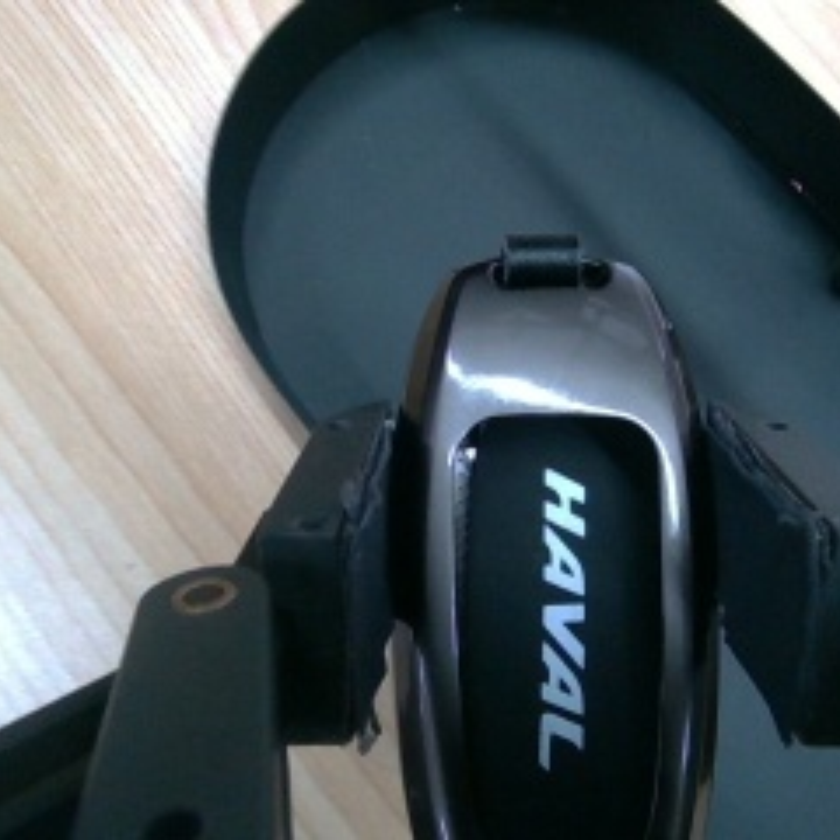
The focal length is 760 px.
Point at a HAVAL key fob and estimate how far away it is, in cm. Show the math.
Position in the image: (554, 652)
Endpoints: (414, 537), (691, 537)
Span in pixels = 691 - 414 = 277 px
Actual span ~ 2.9 cm
Distance = focal length * actual span / span in pixels = 760 * 2.9 / 277 = 8.0 cm
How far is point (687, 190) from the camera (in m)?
0.222
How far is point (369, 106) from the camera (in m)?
0.223
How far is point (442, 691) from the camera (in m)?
0.078
